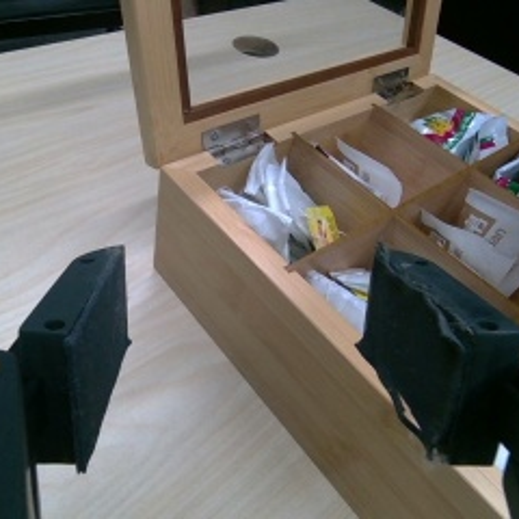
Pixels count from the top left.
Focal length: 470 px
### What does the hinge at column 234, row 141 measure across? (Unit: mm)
Approx. 19 millimeters

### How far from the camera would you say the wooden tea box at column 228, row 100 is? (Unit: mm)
Approx. 238 millimeters

